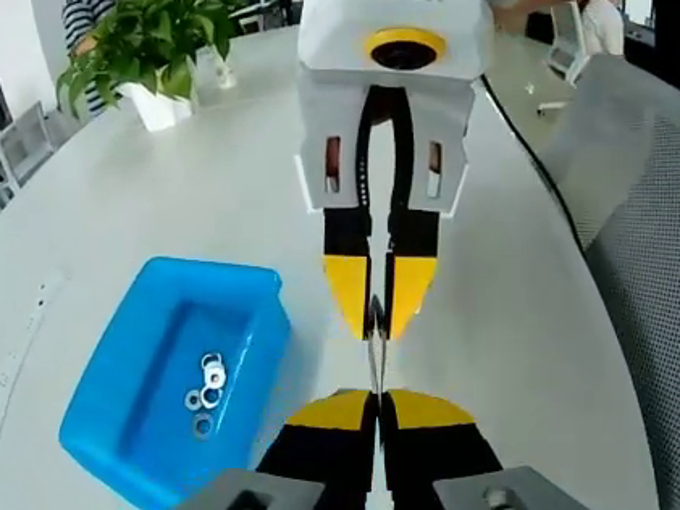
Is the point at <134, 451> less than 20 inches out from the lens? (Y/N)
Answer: Y
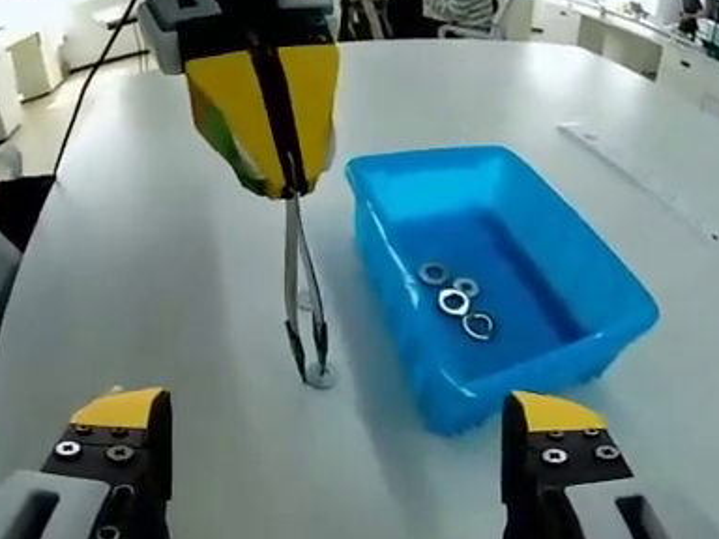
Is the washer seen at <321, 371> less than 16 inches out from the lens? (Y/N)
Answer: Y
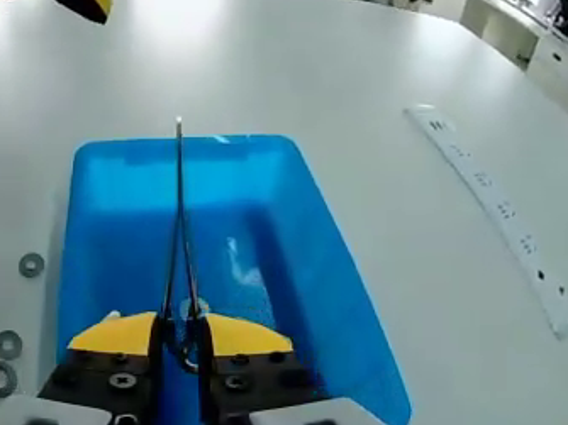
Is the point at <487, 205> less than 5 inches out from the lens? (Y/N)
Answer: N
